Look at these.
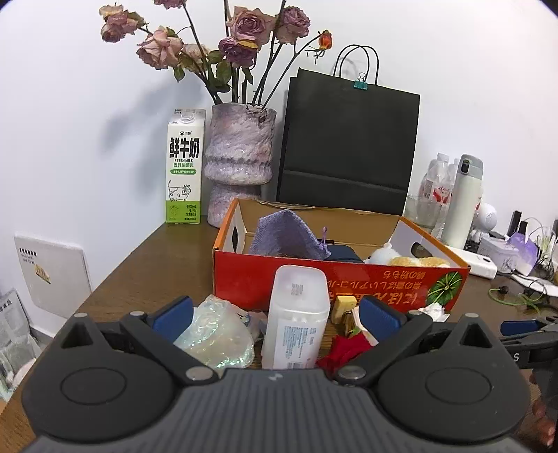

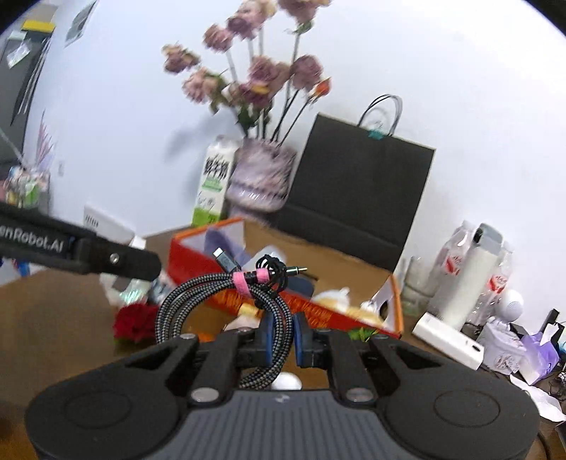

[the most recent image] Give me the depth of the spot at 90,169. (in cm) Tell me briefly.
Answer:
Roughly 92.3 cm.
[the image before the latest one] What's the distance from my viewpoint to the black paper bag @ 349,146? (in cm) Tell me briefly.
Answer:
The black paper bag @ 349,146 sits about 46.1 cm away.
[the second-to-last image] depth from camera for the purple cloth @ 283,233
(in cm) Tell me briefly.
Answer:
About 32.8 cm from the camera.
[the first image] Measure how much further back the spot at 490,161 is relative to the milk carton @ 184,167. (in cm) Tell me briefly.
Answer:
Close to 8.8 cm.
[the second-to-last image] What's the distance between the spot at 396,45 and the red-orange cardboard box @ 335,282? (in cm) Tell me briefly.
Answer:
59.9 cm or so.
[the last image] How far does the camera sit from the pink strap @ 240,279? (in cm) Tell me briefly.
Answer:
Somewhere near 14.0 cm.
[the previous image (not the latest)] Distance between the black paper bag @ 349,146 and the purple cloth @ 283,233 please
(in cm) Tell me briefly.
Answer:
Around 24.7 cm, point to point.
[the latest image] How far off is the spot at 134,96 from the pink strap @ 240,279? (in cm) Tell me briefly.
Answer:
I get 102.8 cm.
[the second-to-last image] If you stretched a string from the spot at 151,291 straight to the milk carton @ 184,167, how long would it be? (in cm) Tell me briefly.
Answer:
Estimated: 27.3 cm.
